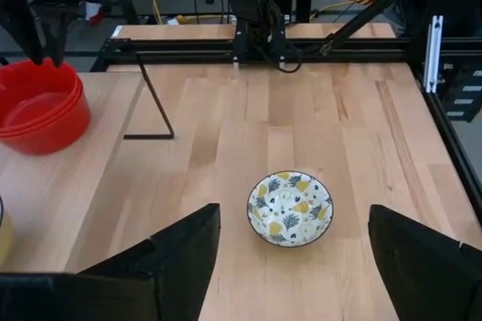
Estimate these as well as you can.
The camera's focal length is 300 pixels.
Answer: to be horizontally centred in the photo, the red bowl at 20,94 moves right.
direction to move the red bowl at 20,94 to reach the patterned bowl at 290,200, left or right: right
